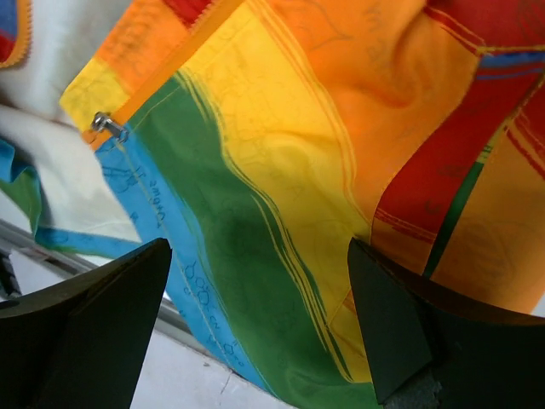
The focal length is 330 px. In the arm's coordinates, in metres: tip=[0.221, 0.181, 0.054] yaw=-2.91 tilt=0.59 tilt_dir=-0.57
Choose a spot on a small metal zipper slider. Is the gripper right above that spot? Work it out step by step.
Small metal zipper slider: at (106, 124)
Going straight down, the gripper lands at: (279, 223)
Gap right in the image: about -0.119 m
Gap up in the image: about 0.036 m
Image right, in the arm's axes = (cos(yaw), sin(yaw)) = (cos(-2.91), sin(-2.91)) = (-0.973, -0.230)
Image up, in the arm's axes = (-sin(yaw), cos(yaw)) = (0.230, -0.973)
Move = gap right * image right + gap up * image up = -0.119 * (-0.973, -0.230) + 0.036 * (0.230, -0.973) = (0.124, -0.008) m
Target = tip + move = (0.221, 0.181) + (0.124, -0.008) = (0.345, 0.173) m
Distance to move = sqrt(0.124^2 + (-0.008)^2) = 0.124 m
Lined up (within 0.02 m)? 0.124 >= 0.02, so no
